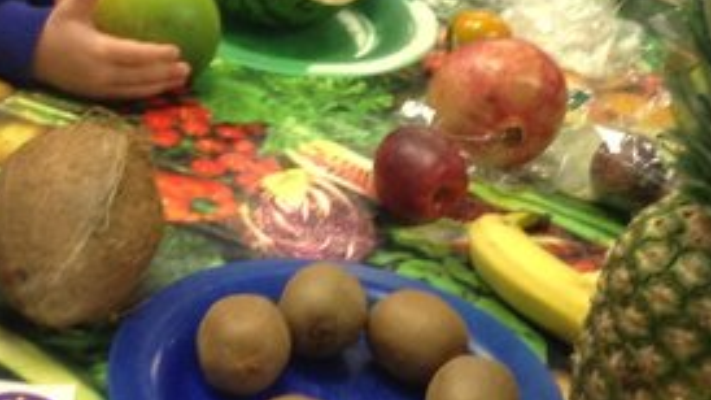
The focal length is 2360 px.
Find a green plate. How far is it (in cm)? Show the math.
Pixel: (341, 37)
Opposite edges: (219, 58), (437, 22)
Size in the image = √((437 - 219)² + (58 - 22)²) = 221 px
True size ≈ 14.8 cm
Distance = focal length · true size / size in the image = 2360 · 14.8 / 221 = 158.0 cm
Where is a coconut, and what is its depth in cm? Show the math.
Pixel: (73, 224)
Opposite edges: (37, 323), (107, 120)
Size in the image = √((107 - 37)² + (323 - 120)²) = 215 px
True size ≈ 10.6 cm
Distance = focal length · true size / size in the image = 2360 · 10.6 / 215 = 116.4 cm
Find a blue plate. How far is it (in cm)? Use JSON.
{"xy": [349, 385], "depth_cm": 121.4}
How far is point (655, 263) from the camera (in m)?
1.192
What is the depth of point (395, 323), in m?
1.206
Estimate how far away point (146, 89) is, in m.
1.402
